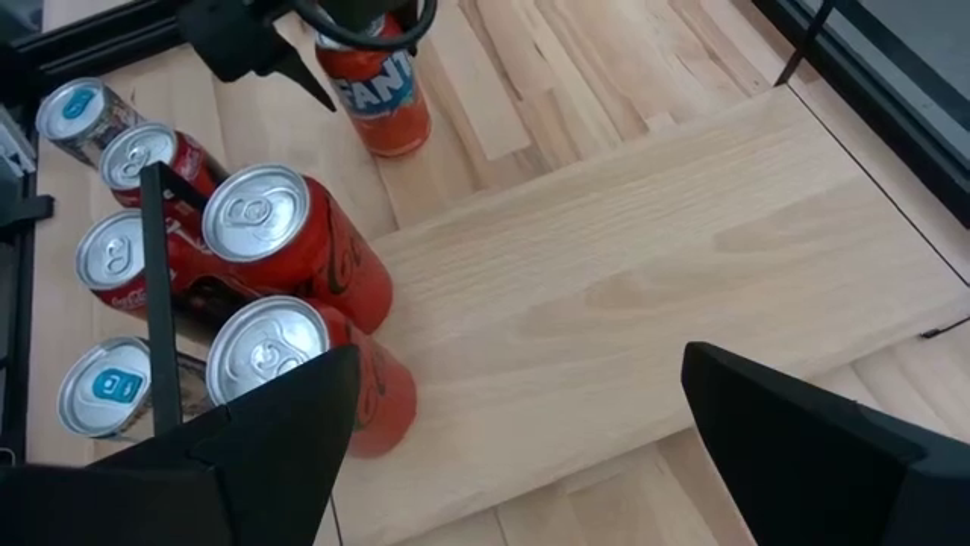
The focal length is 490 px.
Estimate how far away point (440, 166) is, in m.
0.437
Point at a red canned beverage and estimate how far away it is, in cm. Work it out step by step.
Pixel: (372, 75)
Edges: (344, 105), (413, 66)
Apparent span = √((413 - 344)² + (105 - 66)²) = 79 px
Real span ≈ 6.2 cm
Distance = focal length × real span / apparent span = 490 × 6.2 / 79 = 38.5 cm
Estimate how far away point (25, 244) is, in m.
0.465
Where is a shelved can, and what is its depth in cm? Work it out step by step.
Pixel: (85, 114)
Edges: (58, 146), (113, 91)
Apparent span = √((113 - 58)² + (146 - 91)²) = 78 px
Real span ≈ 5.2 cm
Distance = focal length × real span / apparent span = 490 × 5.2 / 78 = 32.7 cm
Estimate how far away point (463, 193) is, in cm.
42.3
